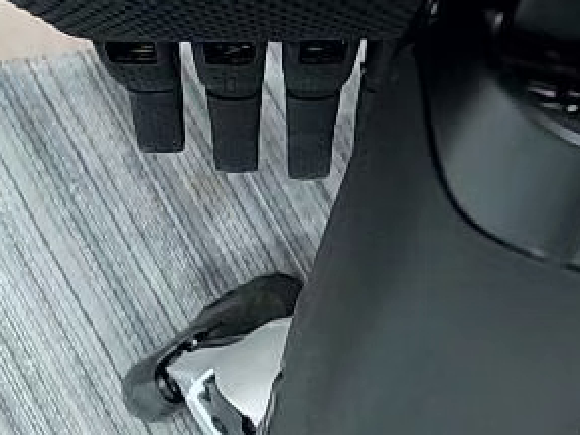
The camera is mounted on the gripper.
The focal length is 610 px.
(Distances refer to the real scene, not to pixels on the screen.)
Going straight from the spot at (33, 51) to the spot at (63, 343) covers 264 millimetres.
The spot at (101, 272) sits 568 millimetres from the camera.
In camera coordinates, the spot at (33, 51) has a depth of 535 millimetres.
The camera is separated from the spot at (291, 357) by 71 millimetres.
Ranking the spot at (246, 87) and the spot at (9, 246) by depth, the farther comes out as the spot at (9, 246).
